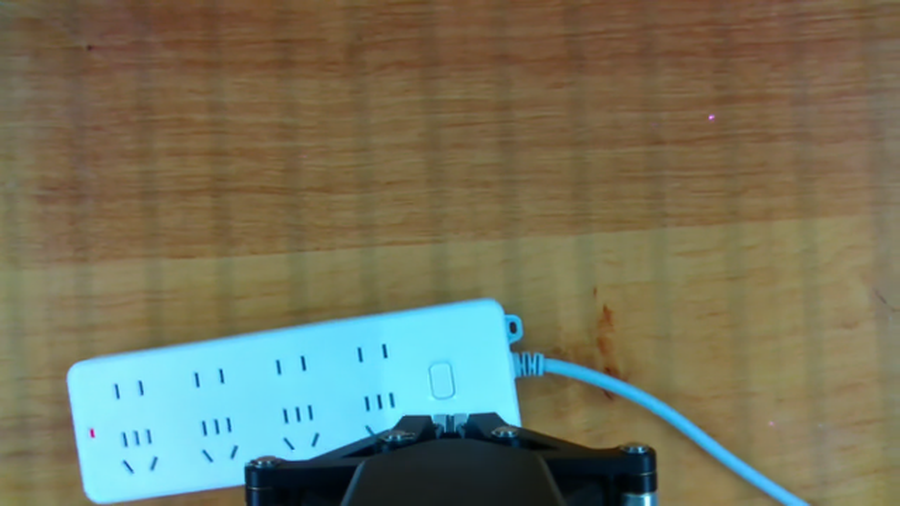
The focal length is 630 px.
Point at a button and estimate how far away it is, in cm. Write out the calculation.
Position in the image: (442, 371)
Opposite edges: (439, 364), (444, 398)
Apparent size = sqrt((444 - 439)^2 + (398 - 364)^2) = 34 px
Physical size ≈ 1.7 cm
Distance = focal length * physical size / apparent size = 630 * 1.7 / 34 = 31.5 cm
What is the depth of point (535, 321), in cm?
35.0
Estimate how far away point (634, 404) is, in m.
0.348
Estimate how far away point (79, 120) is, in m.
0.356
